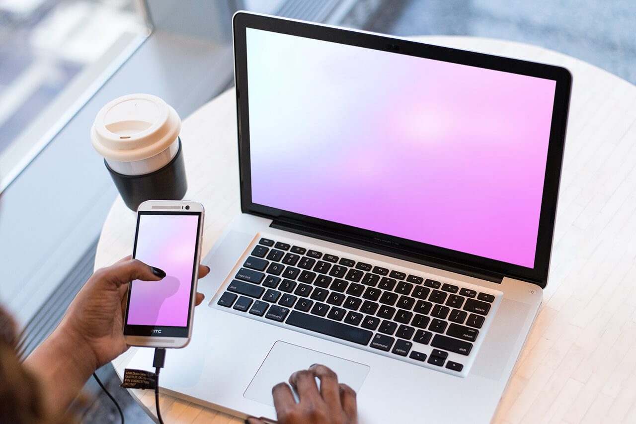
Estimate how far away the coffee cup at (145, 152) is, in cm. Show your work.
Edges: (135, 93), (135, 212)
Real size ≈ 12.6 cm
Apparent size = 212 - 93 = 119 px
Focal length ≈ 1620 px
Depth = focal length × real size / apparent size = 1620 × 12.6 / 119 = 171.5 cm
